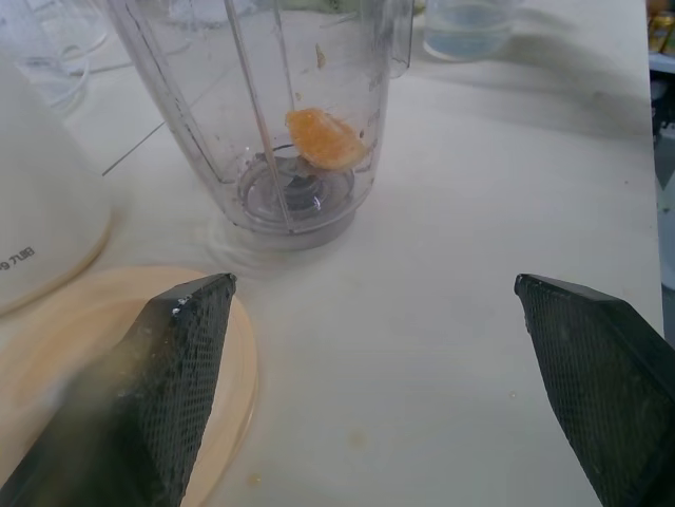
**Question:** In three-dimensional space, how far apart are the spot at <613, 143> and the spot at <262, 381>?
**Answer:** Best guess: 29.9 cm.

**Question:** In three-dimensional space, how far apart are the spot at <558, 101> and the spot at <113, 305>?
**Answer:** Best guess: 36.4 cm.

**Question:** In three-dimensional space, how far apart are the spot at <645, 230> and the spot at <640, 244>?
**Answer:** Best guess: 1.4 cm.

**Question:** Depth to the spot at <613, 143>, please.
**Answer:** 30.3 cm or so.

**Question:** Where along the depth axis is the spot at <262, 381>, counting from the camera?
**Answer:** It's roughly 19.4 cm from the lens.

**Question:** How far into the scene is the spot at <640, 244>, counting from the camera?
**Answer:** Approximately 23.6 cm.

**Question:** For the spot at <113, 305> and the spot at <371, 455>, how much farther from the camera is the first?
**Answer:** It's 4.9 cm deeper.

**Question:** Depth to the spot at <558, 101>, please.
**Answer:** 34.4 cm from the camera.

